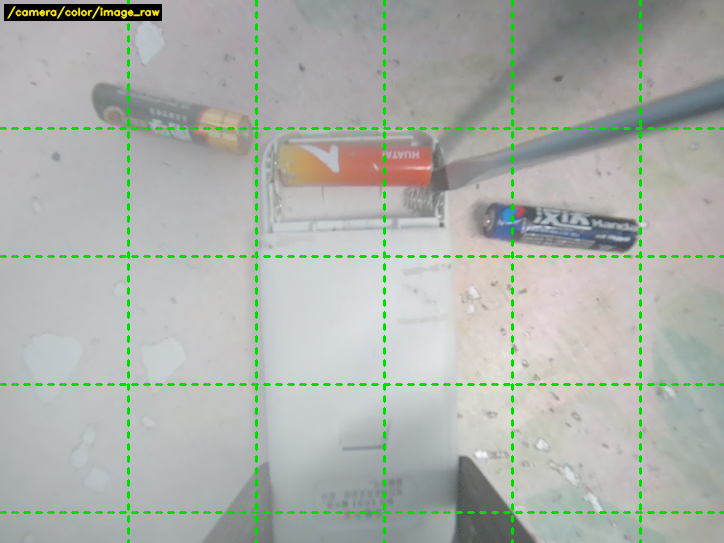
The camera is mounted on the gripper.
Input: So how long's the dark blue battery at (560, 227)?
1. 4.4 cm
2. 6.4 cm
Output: 1
